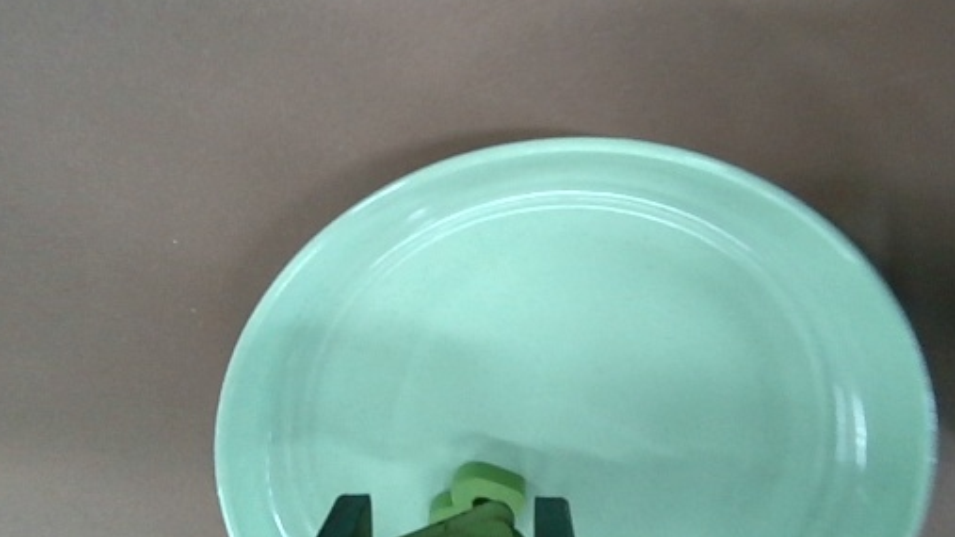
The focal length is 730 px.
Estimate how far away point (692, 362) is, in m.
0.213
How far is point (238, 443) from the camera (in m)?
0.203
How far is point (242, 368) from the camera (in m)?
0.192
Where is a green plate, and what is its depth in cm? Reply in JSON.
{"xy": [622, 323], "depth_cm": 21.0}
